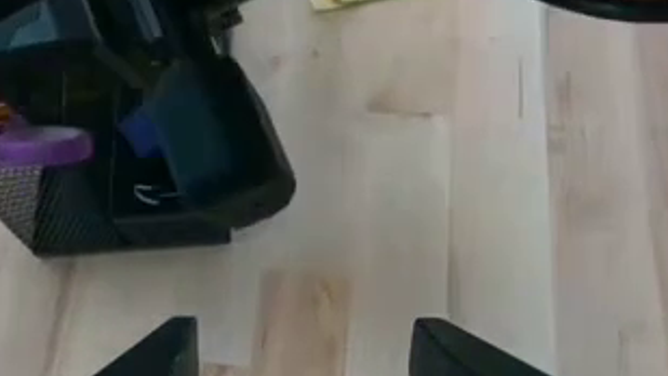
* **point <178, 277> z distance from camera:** 339 mm.
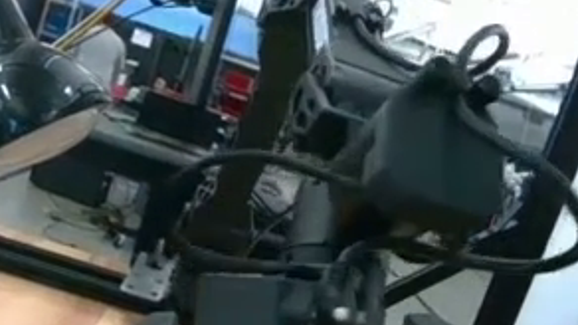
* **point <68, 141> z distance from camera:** 557 mm.
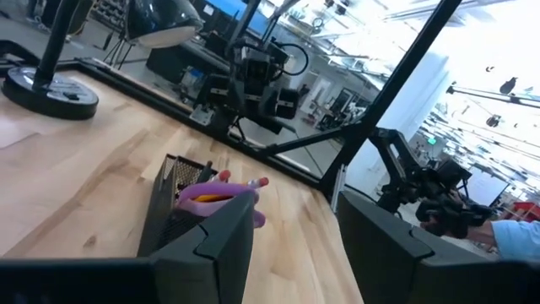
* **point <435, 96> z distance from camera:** 3709 mm.
